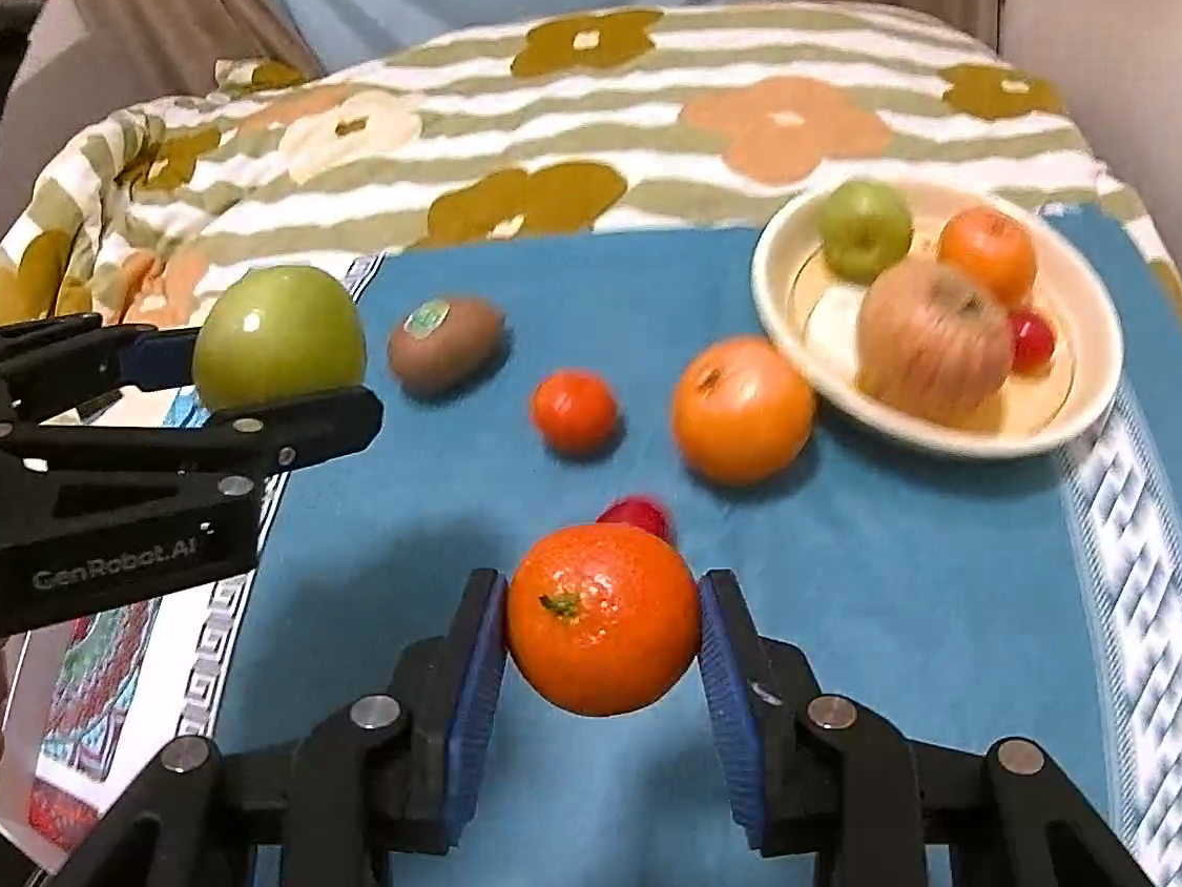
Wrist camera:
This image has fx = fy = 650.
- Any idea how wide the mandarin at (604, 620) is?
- 3.5 cm.
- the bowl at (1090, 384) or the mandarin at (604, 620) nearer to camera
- The mandarin.
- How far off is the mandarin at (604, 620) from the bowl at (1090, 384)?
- 28.4 cm.
